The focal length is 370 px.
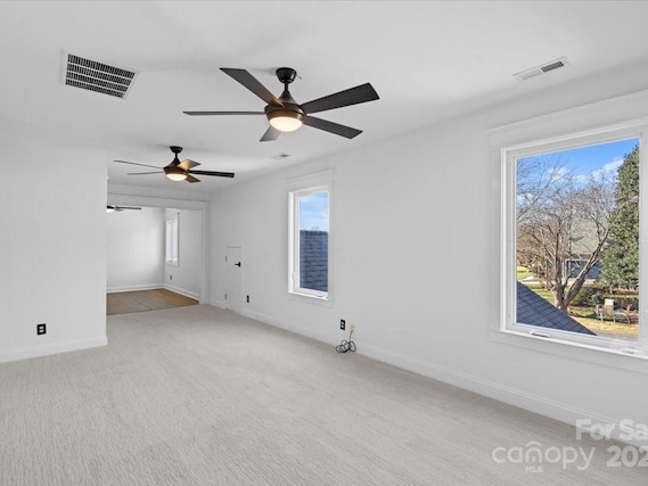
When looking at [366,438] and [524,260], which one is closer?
[366,438]

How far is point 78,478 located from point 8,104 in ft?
9.89

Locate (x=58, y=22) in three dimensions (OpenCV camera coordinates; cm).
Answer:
(-146, -122, 205)

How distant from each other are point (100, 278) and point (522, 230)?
516 cm

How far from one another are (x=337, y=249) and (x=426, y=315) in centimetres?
156

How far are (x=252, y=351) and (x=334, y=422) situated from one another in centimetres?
213

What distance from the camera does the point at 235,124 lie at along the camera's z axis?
3789 millimetres

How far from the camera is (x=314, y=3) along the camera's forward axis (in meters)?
1.90

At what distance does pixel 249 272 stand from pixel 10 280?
3.38 metres

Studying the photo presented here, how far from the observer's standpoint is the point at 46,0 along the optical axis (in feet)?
6.14

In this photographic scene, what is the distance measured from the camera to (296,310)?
565cm

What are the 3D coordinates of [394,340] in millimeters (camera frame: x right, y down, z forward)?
(797, 1105, 4134)

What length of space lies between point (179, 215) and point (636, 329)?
9.95 meters

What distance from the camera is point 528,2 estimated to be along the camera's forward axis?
1.88 meters

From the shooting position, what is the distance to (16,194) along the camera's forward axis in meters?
4.48

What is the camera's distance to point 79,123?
365cm

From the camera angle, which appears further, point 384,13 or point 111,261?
point 111,261

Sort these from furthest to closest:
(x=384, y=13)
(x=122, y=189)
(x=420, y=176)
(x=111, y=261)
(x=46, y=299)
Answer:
1. (x=111, y=261)
2. (x=122, y=189)
3. (x=46, y=299)
4. (x=420, y=176)
5. (x=384, y=13)

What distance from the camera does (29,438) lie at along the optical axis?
262cm

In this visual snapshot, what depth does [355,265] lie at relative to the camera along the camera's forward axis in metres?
4.63

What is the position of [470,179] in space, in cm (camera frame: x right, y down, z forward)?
(138, -60, 343)

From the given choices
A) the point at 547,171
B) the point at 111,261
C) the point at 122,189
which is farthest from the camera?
the point at 111,261

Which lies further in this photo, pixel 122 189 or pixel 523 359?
pixel 122 189
